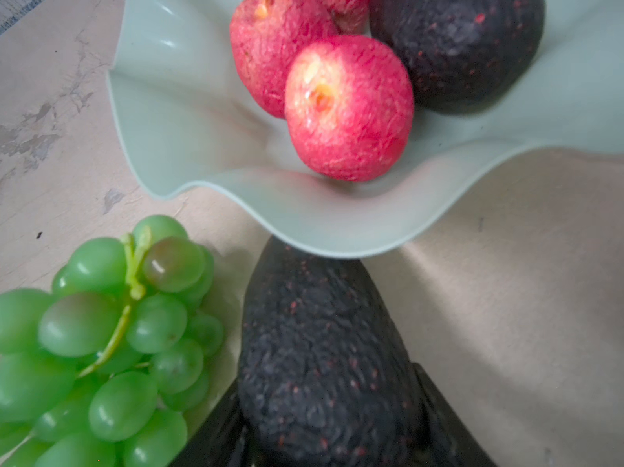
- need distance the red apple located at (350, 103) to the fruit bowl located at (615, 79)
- around 77 mm
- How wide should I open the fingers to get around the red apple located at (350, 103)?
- around 51 mm
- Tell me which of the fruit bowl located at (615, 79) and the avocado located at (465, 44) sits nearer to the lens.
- the fruit bowl
